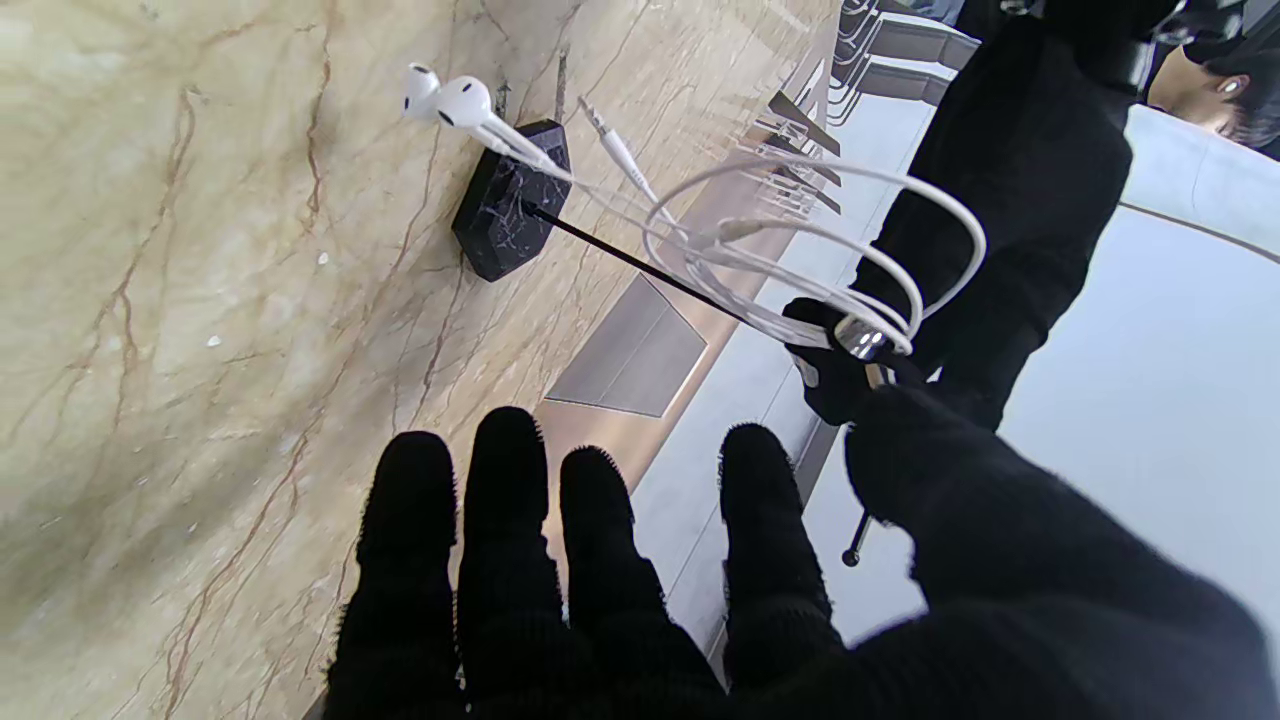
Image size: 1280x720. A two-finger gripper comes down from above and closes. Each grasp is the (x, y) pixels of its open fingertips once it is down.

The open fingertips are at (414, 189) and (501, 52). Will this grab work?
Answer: Yes

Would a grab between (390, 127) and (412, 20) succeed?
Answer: Yes

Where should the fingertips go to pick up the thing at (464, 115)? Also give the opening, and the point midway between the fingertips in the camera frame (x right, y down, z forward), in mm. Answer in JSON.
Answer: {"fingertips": [[444, 156], [474, 74]], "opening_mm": 31, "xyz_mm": [-66, -89, 199]}

